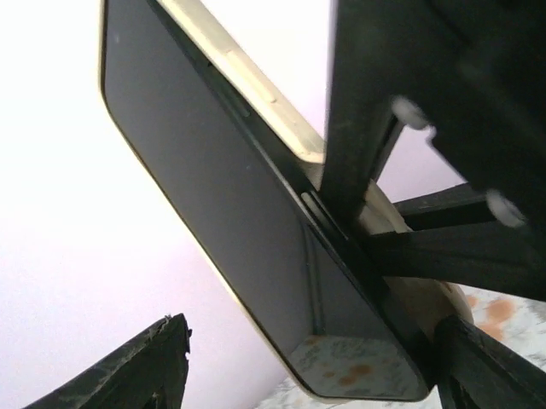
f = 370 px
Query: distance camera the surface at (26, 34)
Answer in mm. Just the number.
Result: 347
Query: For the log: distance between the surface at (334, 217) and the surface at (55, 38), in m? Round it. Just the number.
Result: 0.37
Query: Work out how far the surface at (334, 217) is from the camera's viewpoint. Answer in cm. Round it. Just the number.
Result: 9
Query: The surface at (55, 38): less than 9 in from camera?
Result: No.
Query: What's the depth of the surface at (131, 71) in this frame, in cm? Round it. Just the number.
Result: 13
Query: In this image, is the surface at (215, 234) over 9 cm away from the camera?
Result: Yes.
